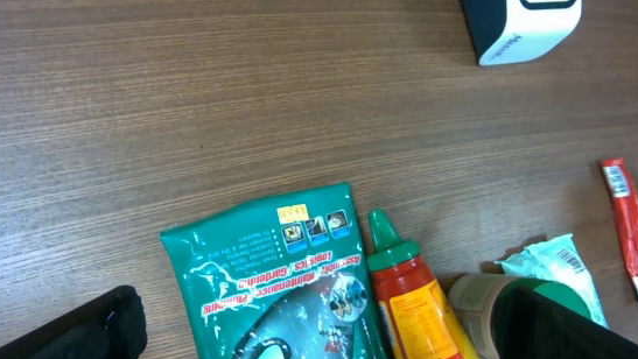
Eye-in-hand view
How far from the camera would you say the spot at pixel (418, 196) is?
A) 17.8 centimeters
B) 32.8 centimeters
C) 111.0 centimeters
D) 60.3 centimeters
B) 32.8 centimeters
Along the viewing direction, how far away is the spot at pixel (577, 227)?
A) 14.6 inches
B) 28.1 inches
A) 14.6 inches
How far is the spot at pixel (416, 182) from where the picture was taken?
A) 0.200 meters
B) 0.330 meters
B) 0.330 meters
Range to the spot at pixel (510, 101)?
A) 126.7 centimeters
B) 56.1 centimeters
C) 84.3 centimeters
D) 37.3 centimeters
D) 37.3 centimeters
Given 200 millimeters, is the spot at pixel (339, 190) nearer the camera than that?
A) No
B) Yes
A) No
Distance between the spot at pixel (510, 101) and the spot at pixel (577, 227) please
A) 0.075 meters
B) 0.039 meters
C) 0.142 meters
C) 0.142 meters
